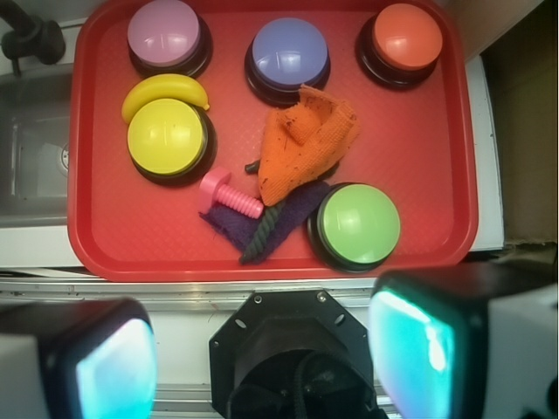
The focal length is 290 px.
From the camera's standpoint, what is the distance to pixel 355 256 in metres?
0.252

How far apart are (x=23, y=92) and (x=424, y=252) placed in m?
0.472

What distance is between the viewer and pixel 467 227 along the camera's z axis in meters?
0.282

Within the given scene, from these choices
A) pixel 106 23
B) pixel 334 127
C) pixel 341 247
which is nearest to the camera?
pixel 334 127

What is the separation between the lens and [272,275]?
0.921ft

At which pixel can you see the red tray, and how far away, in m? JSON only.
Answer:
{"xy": [96, 236], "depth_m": 0.287}

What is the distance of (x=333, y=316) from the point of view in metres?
0.267

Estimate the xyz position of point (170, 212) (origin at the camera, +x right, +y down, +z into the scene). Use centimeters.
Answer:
(-9.6, -0.1, 29.0)

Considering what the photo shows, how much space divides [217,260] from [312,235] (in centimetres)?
9.8

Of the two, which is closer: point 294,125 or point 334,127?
point 334,127

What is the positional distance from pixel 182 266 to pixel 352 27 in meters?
0.313

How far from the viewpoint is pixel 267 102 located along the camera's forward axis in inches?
11.72

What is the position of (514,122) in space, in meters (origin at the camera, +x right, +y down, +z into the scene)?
(0.277, -0.101, 0.294)

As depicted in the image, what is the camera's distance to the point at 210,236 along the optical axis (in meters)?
0.289

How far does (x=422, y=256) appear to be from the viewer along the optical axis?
290 millimetres

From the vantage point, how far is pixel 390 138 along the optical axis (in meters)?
0.298

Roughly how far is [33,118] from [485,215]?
0.506 m
